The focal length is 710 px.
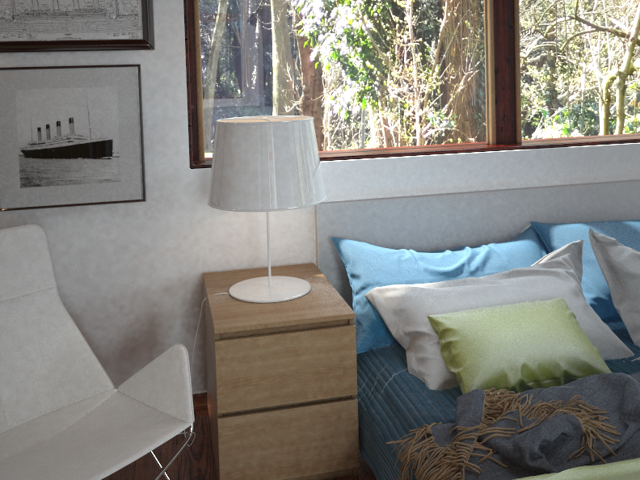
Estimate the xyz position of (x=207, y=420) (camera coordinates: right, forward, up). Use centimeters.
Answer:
(-41, 275, -64)

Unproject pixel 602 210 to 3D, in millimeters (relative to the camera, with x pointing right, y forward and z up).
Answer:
(1211, 3038, 126)

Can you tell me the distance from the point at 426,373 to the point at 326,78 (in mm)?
1234

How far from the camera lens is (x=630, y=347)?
247cm

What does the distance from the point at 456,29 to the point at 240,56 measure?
3.06 ft

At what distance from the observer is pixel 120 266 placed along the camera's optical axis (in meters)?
2.68

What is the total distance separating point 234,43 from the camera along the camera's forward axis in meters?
2.72

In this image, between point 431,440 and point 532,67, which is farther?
point 532,67

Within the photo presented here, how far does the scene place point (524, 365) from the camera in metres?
2.13

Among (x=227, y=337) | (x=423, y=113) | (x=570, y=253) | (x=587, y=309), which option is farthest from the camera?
(x=423, y=113)

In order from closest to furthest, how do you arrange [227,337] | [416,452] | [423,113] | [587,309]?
[416,452] < [227,337] < [587,309] < [423,113]

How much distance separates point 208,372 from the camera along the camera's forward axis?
8.56 ft

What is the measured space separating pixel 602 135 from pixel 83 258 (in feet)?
7.46

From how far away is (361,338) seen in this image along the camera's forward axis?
8.26 ft

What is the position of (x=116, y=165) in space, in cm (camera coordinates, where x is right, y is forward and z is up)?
(-74, 256, 27)

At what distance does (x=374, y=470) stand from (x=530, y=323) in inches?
24.9

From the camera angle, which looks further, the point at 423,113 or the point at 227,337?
the point at 423,113

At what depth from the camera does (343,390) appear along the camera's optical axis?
228 cm

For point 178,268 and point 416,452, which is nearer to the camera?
point 416,452

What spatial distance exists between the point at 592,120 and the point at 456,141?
667 millimetres

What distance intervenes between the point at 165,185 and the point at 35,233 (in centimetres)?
52

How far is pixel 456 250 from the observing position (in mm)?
2789

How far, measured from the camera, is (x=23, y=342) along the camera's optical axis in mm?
2220
